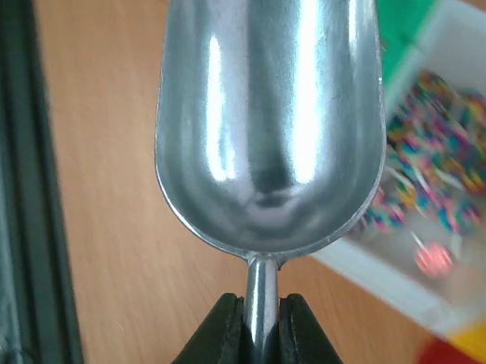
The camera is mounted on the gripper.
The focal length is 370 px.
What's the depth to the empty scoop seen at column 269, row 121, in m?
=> 0.104 meters.
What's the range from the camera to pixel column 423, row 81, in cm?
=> It's roughly 27.3 centimeters from the lens.
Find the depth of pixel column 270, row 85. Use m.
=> Depth: 0.105 meters.
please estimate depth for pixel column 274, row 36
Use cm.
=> I'd say 10.7 centimeters.
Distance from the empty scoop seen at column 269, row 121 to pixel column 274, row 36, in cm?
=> approx 2.5 centimeters
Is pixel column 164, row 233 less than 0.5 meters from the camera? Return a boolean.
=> true
